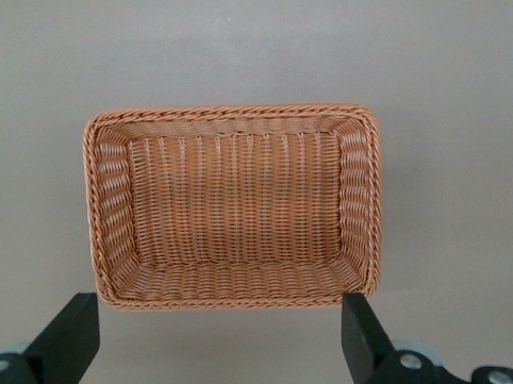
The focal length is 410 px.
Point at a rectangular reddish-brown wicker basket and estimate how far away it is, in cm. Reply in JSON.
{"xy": [224, 205], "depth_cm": 54.1}
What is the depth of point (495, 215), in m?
0.547
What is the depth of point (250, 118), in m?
0.487
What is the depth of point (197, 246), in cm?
54.6
